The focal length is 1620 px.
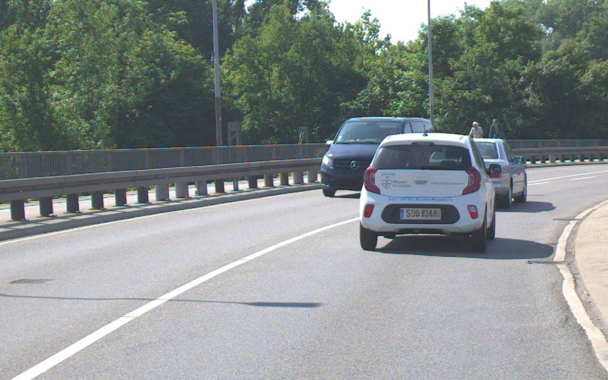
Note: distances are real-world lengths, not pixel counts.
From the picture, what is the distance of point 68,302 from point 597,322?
4.55 metres

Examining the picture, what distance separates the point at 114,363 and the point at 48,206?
18637mm

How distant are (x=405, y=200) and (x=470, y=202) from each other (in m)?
0.78

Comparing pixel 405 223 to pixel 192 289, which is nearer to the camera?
pixel 192 289

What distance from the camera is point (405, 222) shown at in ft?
64.2

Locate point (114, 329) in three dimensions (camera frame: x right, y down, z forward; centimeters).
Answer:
(-141, 103, 1212)

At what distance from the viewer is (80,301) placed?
46.2ft

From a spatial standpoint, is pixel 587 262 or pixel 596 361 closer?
pixel 596 361

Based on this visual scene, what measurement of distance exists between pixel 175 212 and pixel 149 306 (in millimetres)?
15408

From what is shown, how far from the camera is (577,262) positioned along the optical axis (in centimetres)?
1876

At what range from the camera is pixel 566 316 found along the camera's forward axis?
1307 centimetres

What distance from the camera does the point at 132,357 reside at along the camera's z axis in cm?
1069

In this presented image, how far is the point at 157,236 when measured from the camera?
875 inches

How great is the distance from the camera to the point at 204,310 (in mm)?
13389

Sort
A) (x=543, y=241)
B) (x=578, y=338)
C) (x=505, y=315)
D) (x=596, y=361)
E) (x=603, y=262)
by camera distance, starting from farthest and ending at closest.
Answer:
(x=543, y=241) → (x=603, y=262) → (x=505, y=315) → (x=578, y=338) → (x=596, y=361)

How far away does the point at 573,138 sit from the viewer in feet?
258

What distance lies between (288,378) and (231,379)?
35cm

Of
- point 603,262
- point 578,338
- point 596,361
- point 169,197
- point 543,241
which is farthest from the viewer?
point 169,197

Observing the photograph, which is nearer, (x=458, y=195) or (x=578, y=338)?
(x=578, y=338)

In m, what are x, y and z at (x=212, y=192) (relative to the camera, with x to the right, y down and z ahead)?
(-1.97, 0.06, 35.13)

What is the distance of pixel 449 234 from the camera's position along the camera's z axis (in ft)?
65.0

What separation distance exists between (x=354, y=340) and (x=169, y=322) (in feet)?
5.62

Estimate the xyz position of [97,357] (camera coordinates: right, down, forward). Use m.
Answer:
(-1.35, 1.09, 10.70)
